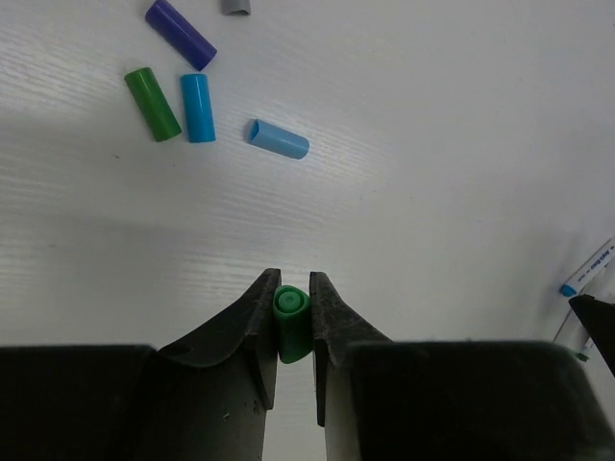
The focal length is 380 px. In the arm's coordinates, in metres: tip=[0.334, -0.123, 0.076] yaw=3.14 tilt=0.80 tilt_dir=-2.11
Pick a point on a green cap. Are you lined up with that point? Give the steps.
Green cap: at (291, 303)
Spot straight below the gripper: (245, 242)
Error right in the picture ≈ -0.016 m, after correcting for the viewing angle (in raw pixels, the point is right of the landing spot)
Error up in the picture ≈ 0.003 m
Picture right, in the arm's axes = (cos(yaw), sin(yaw)) = (cos(3.14), sin(3.14)) = (-1.000, 0.002)
Picture up, in the arm's axes = (-sin(yaw), cos(yaw)) = (-0.002, -1.000)
Move = error right × picture right + error up × picture up = -0.016 × (-1.000, 0.002) + 0.003 × (-0.002, -1.000) = (0.016, -0.003) m
Goal = tip + move = (0.334, -0.123) + (0.016, -0.003) = (0.350, -0.126) m
Distance to move = √(0.016² + (-0.003)²) = 0.016 m
Lined up (within 0.02 m)? 0.016 < 0.02, so yes
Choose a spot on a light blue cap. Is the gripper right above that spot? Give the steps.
Light blue cap: at (267, 136)
Spot straight below the gripper: (245, 242)
Error right in the picture ≈ 0.011 m
Error up in the picture ≈ 0.055 m
Picture right, in the arm's axes = (cos(yaw), sin(yaw)) = (cos(3.14), sin(3.14)) = (-1.000, 0.002)
Picture up, in the arm's axes = (-sin(yaw), cos(yaw)) = (-0.002, -1.000)
Move = error right × picture right + error up × picture up = 0.011 × (-1.000, 0.002) + 0.055 × (-0.002, -1.000) = (-0.011, -0.055) m
Goal = tip + move = (0.334, -0.123) + (-0.011, -0.055) = (0.323, -0.178) m
Distance to move = √((-0.011)² + (-0.055)²) = 0.056 m
Lined up (within 0.02 m)? 0.056 ≥ 0.02, so no
